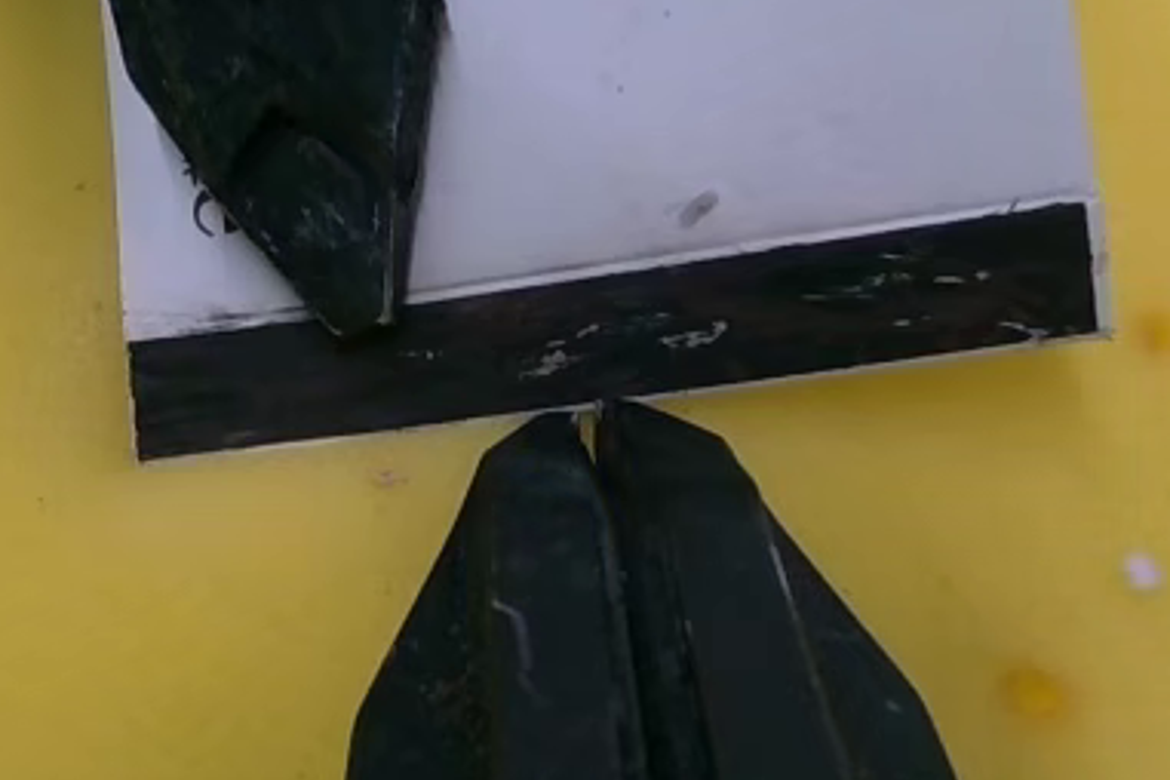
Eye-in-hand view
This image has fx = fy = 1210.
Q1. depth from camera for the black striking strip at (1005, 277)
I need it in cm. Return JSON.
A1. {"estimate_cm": 10.0}

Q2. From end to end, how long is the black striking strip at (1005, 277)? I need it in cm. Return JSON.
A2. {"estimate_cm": 8.2}

